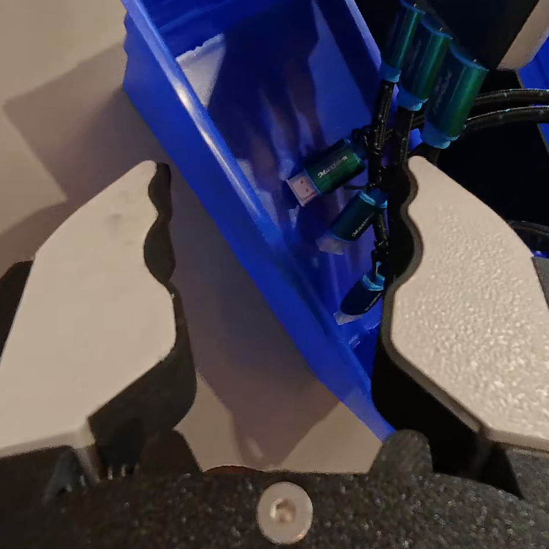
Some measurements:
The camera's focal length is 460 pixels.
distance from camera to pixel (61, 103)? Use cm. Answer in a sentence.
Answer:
The range from the camera to pixel (61, 103) is 18.7cm.
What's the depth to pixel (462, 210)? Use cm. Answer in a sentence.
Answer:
The photo places pixel (462, 210) at a depth of 10.0cm.
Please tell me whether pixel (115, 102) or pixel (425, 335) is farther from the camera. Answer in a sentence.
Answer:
Between pixel (115, 102) and pixel (425, 335), the object deeper in the scene is pixel (115, 102).
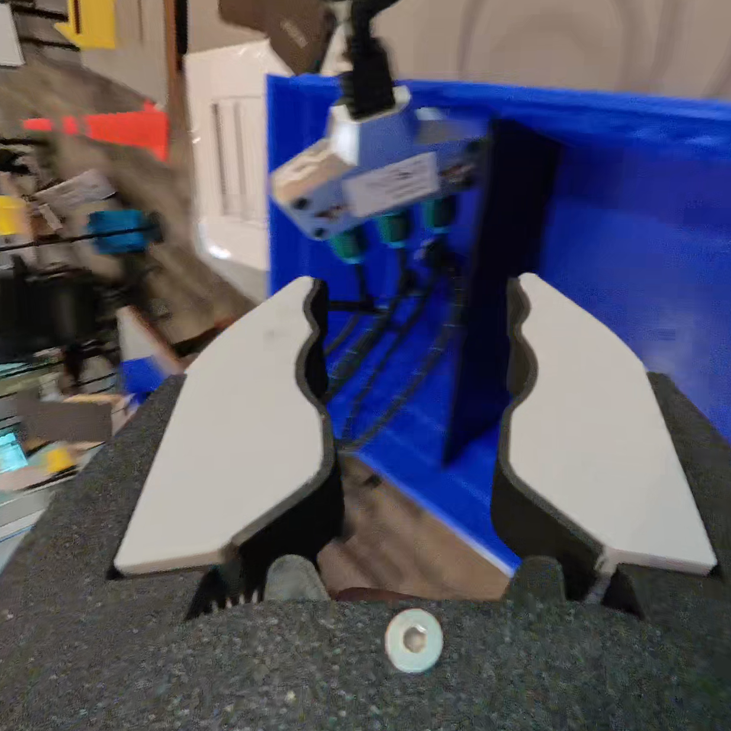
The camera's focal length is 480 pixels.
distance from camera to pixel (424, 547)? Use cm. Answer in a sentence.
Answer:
The range from the camera to pixel (424, 547) is 236.1cm.
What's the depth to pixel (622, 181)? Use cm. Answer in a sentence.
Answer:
The photo places pixel (622, 181) at a depth of 22.9cm.
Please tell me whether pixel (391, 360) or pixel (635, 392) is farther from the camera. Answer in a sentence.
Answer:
Between pixel (391, 360) and pixel (635, 392), the object deeper in the scene is pixel (391, 360).
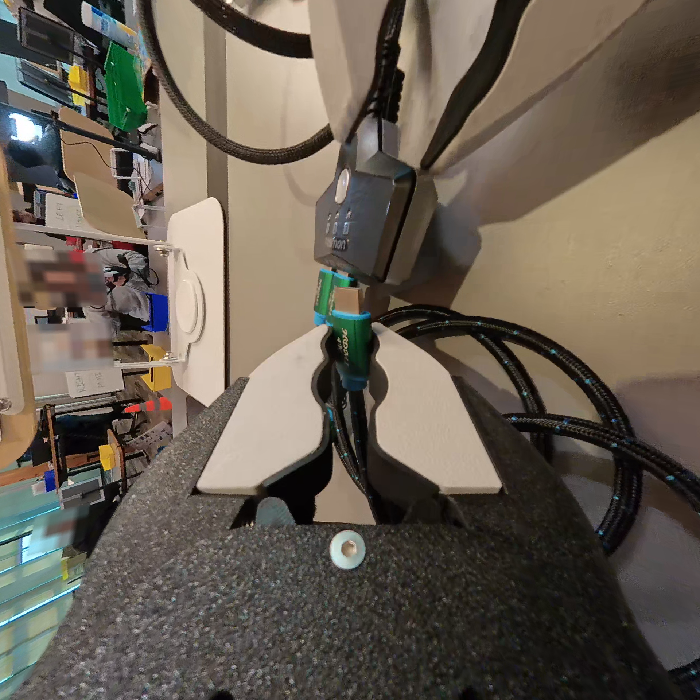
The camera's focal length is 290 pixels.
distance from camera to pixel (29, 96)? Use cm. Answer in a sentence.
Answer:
The range from the camera to pixel (29, 96) is 484.5cm.
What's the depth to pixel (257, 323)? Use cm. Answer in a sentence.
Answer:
The photo places pixel (257, 323) at a depth of 26.2cm.
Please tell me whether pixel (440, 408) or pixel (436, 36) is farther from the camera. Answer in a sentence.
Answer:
Between pixel (440, 408) and pixel (436, 36), the object deeper in the scene is pixel (436, 36).
